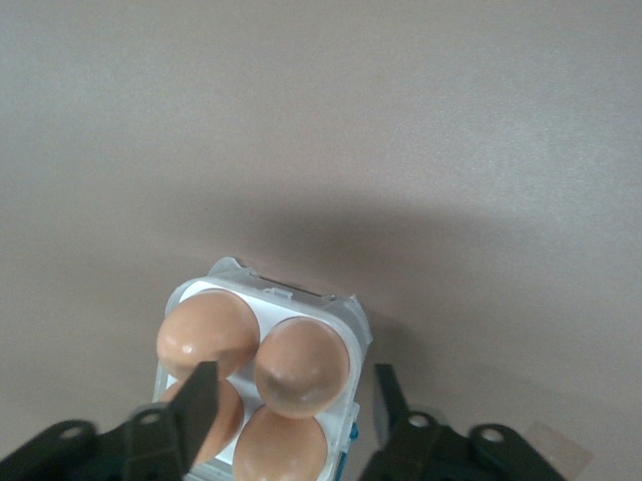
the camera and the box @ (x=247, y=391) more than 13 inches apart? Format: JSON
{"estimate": false}
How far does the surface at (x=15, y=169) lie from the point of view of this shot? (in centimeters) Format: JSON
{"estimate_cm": 25.6}
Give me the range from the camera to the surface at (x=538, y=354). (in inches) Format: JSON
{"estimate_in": 7.2}
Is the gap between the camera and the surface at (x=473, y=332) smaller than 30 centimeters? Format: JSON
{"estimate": true}
